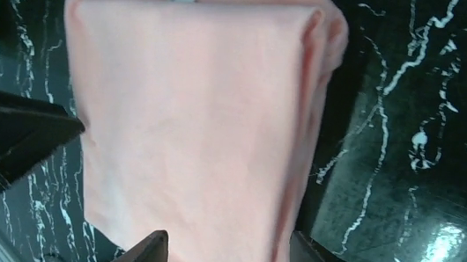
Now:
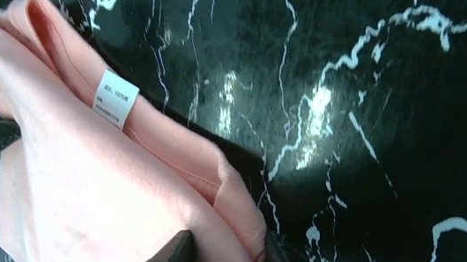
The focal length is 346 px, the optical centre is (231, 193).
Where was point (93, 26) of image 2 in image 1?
out of view
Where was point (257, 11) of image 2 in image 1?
out of view
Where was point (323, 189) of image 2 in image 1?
[437, 98]
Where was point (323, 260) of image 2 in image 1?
[426, 162]
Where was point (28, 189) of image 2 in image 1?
[132, 114]
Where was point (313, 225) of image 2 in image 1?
[421, 131]
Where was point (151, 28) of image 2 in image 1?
out of view
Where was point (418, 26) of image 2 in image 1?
out of view
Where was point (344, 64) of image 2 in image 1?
out of view
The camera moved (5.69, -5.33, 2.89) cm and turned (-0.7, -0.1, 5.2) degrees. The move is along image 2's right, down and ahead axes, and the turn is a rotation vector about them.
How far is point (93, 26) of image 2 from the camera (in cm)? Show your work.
Same point in image 1: out of view, so can't triangulate
Depth by eye ~ 17.9 cm
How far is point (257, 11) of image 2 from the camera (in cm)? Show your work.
Same point in image 1: out of view, so can't triangulate
Depth by eye ~ 12.2 cm
